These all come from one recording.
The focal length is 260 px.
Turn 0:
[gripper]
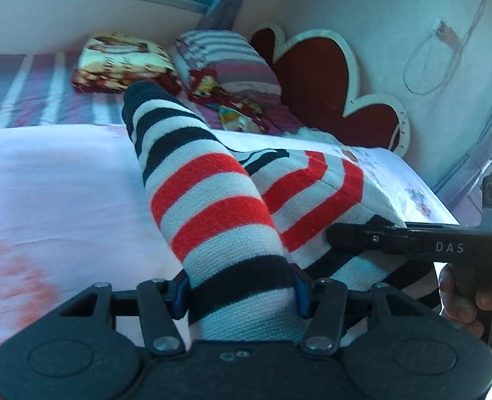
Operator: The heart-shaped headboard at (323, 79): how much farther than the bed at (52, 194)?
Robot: 46.1 inches
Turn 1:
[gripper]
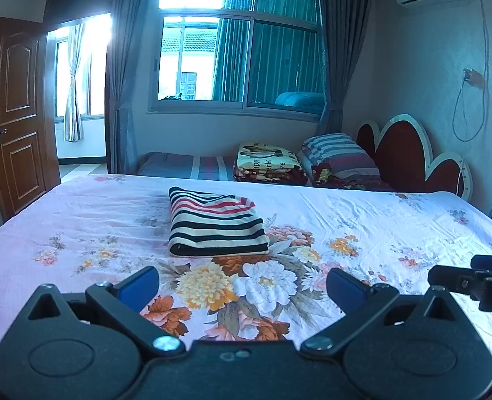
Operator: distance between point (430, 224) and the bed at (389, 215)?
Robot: 7.2 inches
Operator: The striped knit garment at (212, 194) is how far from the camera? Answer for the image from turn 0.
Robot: 5.3 inches
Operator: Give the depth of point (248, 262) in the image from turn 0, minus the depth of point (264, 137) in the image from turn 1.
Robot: -86.1 inches
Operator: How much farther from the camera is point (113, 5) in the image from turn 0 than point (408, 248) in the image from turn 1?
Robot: 17.0 inches
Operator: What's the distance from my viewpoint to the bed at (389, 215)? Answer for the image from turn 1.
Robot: 32.5 inches
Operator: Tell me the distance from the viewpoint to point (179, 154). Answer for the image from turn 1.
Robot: 87.1 inches
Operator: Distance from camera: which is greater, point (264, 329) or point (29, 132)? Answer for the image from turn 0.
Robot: Point (29, 132)
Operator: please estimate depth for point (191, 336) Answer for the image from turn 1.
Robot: 13.4 inches
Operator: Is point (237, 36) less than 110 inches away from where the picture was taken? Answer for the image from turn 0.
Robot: Yes
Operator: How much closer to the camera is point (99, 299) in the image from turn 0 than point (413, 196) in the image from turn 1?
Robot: 37.5 inches
